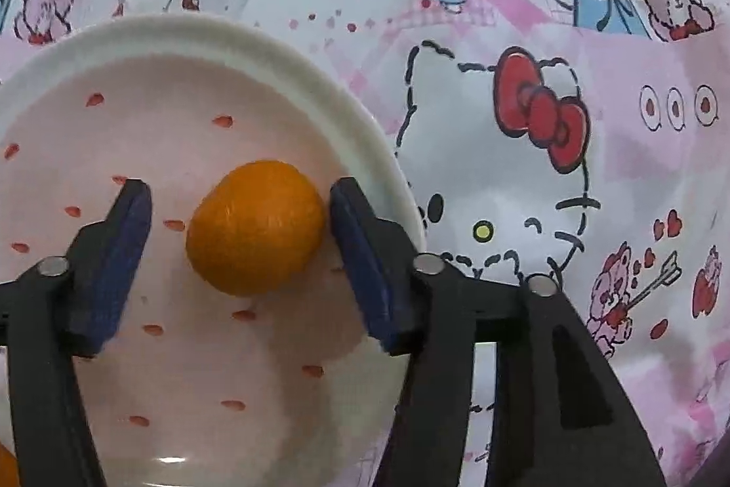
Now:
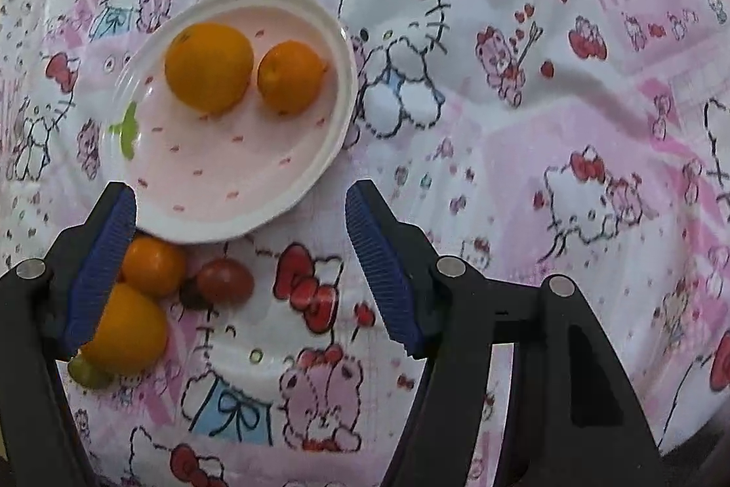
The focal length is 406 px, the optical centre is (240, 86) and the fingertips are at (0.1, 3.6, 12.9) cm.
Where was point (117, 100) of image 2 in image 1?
out of view
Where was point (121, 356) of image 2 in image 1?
out of view
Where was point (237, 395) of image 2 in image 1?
out of view
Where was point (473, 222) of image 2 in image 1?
out of view
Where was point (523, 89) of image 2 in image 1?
[619, 347]
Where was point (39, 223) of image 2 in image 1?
out of view
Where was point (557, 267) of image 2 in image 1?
out of view
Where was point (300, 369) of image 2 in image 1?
out of view
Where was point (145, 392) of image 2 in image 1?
out of view
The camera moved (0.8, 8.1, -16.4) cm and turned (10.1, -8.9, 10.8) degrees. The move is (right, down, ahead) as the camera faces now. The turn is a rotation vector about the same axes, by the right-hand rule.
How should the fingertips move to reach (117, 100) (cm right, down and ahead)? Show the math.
Same point in image 1: out of view, so can't triangulate
Depth by eye ≈ 32.2 cm
Right of the camera ≈ -10.1 cm
Down from the camera ≈ 1.2 cm
From the fingertips = (right, down, depth) − fingertips = (-10.1, 1.2, 32.2) − (0.1, 3.6, 12.9) = (-10.2, -2.4, 19.3) cm
Is that point where the fingertips would close? no
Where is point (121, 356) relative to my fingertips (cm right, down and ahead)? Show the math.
Same point in image 1: out of view, so can't triangulate
Depth by eye ≈ 19.5 cm
Right of the camera ≈ -7.1 cm
Down from the camera ≈ 16.1 cm
From the fingertips = (right, down, depth) − fingertips = (-7.1, 16.1, 19.5) − (0.1, 3.6, 12.9) = (-7.2, 12.5, 6.6) cm
Is that point where the fingertips would close? no
